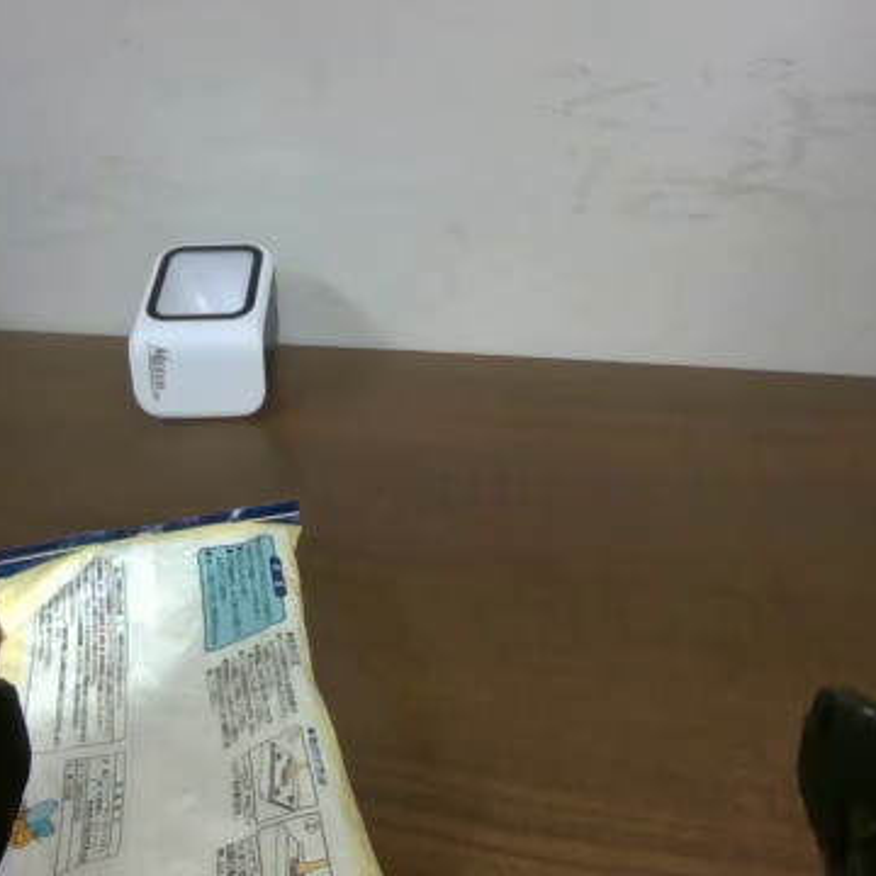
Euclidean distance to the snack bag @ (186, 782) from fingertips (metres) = 0.19
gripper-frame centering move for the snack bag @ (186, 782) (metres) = left 0.07, then down 0.14
